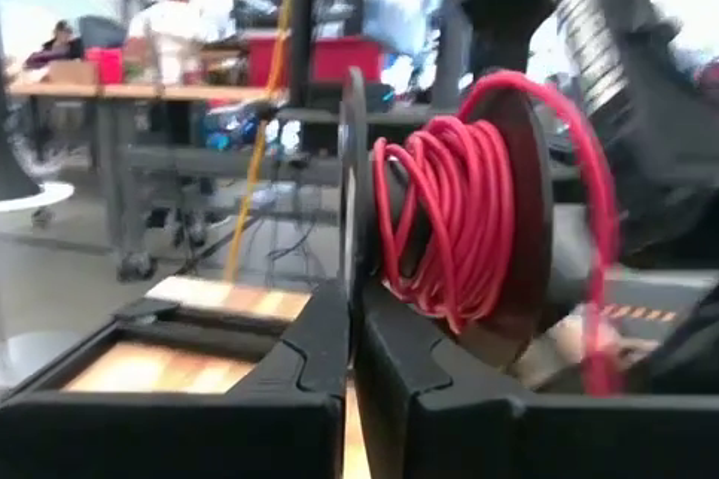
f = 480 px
lens-to-reel seen at (472, 214) distance (millimetres): 112
TCP correction for the reel seen at (472, 214) (millimetres; count right and down as positive): [30, -18]
